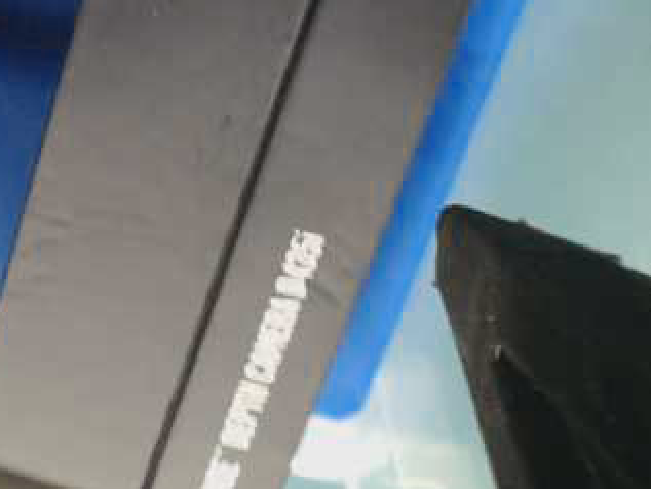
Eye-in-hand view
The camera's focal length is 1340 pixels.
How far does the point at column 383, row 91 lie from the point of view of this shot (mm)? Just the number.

192

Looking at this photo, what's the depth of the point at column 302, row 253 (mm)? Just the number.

201

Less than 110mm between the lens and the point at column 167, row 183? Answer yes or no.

no

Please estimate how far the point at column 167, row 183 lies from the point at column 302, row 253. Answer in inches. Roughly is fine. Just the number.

1

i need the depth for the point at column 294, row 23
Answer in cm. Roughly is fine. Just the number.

19

